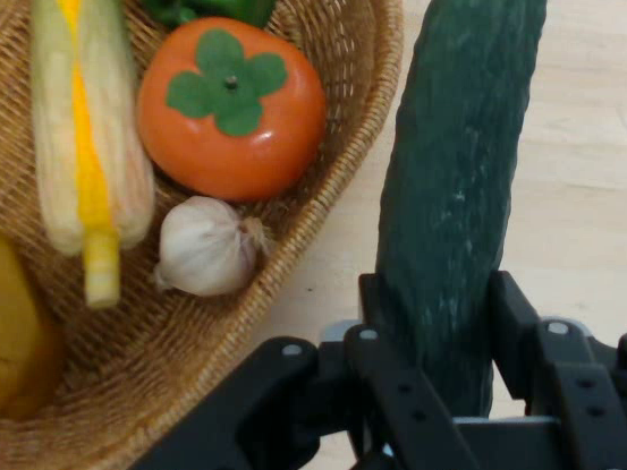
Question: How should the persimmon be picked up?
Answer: Gently, around its sides

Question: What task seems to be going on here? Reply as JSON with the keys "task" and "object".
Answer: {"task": "moving produce into or out of a basket", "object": "cucumber"}

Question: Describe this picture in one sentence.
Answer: A black gripper holds a dark green cucumber over a pale wooden surface, beside a woven basket of produce that includes corn, a persimmon and garlic.

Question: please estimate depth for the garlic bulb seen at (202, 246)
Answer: 312 mm

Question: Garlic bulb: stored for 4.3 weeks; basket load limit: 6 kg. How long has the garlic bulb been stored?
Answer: 4.3 weeks

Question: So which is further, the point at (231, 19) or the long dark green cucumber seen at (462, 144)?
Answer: the point at (231, 19)

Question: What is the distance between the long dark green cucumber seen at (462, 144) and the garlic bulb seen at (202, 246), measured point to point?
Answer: 165 mm

